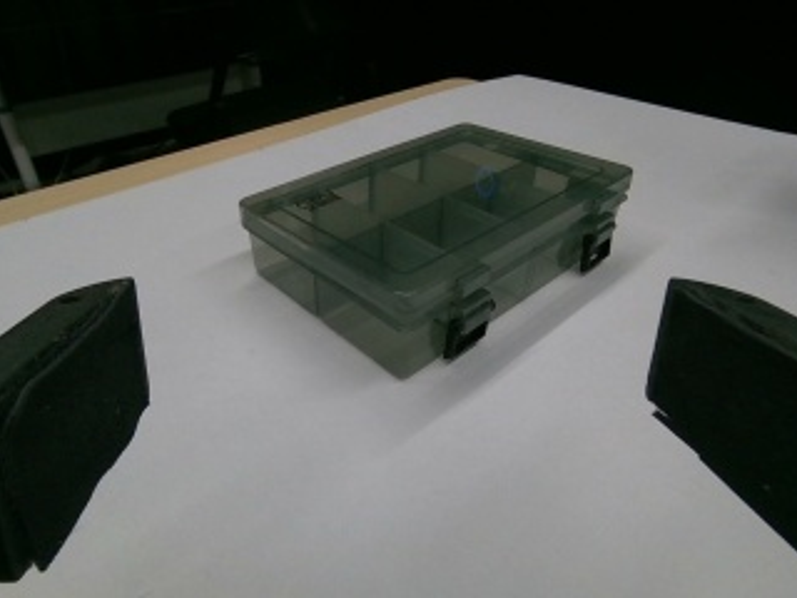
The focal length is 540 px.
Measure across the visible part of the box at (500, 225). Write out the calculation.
True size ≈ 20.7 cm
Edge pixels: (296, 298), (629, 180)
Size in the image = √((629 - 296)² + (298 - 180)²) = 353 px
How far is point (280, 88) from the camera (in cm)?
138.0
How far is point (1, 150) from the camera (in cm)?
162.0
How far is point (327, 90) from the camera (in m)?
1.358
